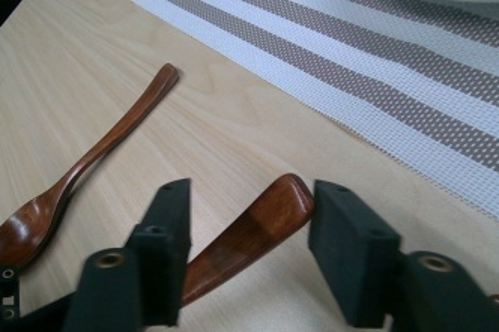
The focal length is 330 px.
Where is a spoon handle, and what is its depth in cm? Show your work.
Position in the image: (167, 77)
Endpoints: (62, 193), (175, 69)
Size in pixels = √((175 − 62)² + (193 − 69)²) = 168 px
Physical size ≈ 11.0 cm
Depth = focal length × physical size / size in pixels = 330 × 11.0 / 168 = 21.6 cm
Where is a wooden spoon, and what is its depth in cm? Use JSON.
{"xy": [17, 242], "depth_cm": 21.3}
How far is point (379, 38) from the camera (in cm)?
15.7
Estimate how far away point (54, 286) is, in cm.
20.2
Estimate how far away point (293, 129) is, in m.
0.162
